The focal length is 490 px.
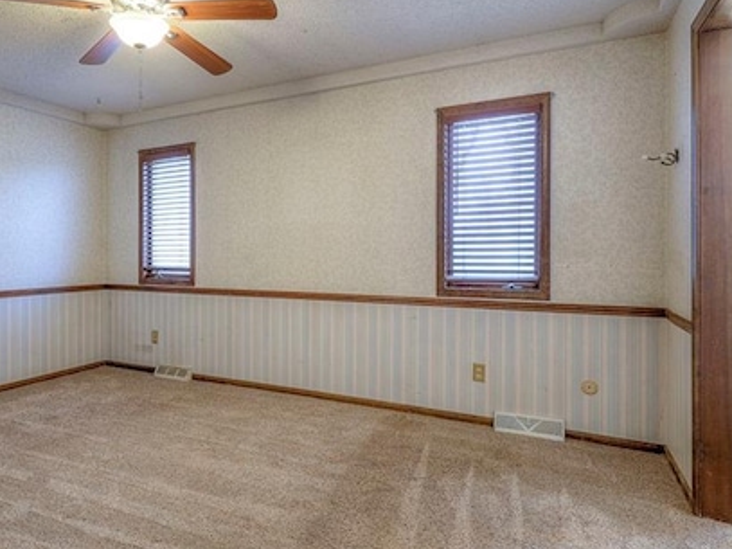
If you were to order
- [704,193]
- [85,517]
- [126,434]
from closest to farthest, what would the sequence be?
[85,517]
[704,193]
[126,434]

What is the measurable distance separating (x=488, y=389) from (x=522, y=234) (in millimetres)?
1092

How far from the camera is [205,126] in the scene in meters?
4.36

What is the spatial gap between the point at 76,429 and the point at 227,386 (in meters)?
1.41

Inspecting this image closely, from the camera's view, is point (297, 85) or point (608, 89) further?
point (297, 85)

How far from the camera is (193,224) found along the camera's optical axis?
4.45m

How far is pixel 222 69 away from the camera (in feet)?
8.98

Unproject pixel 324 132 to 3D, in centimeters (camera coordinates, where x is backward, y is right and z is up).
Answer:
(-395, -36, 118)

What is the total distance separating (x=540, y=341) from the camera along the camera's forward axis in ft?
11.5

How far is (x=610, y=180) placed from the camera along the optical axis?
3.32 m

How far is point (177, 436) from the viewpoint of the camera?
10.0 ft

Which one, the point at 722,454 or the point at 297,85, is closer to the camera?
the point at 722,454

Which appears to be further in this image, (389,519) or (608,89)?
(608,89)

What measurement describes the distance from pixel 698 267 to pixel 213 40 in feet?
9.80

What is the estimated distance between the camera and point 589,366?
343cm

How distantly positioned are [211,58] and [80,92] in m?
2.18

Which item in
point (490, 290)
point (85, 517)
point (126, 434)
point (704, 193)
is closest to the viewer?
point (85, 517)

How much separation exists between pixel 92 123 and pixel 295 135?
2.32 m

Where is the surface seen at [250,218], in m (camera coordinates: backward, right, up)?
(-4.24, -1.06, 0.51)

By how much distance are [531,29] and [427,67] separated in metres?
0.70

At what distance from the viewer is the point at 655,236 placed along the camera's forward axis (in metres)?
3.28

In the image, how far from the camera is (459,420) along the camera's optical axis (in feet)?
12.0

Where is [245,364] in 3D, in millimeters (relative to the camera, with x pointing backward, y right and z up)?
(-4300, -1108, -801)
